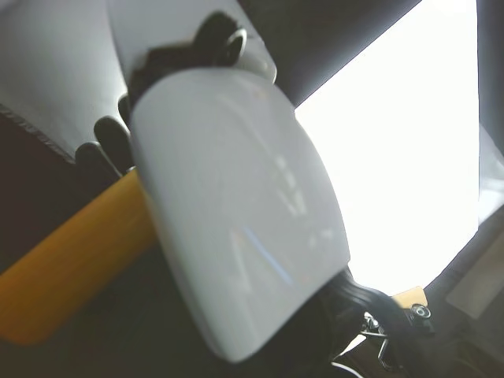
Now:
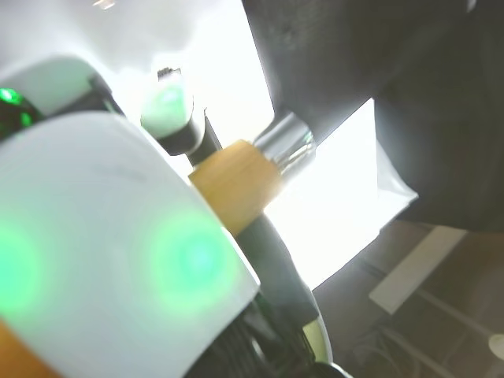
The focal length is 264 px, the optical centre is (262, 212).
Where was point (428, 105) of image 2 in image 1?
out of view
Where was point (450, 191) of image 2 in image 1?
out of view
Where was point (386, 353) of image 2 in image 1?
[475, 366]
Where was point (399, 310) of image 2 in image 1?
[485, 313]
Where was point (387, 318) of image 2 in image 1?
[470, 324]
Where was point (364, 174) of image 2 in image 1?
[465, 162]
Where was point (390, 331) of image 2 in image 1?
[476, 338]
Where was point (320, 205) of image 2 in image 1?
[417, 204]
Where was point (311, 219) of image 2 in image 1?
[406, 222]
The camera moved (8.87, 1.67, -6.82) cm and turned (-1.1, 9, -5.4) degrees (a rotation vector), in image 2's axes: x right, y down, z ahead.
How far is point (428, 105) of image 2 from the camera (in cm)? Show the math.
In image 1: out of view, so can't triangulate
Estimated depth ≈ 58.1 cm
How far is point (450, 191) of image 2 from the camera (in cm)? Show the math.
In image 1: out of view, so can't triangulate
Estimated depth ≈ 76.9 cm
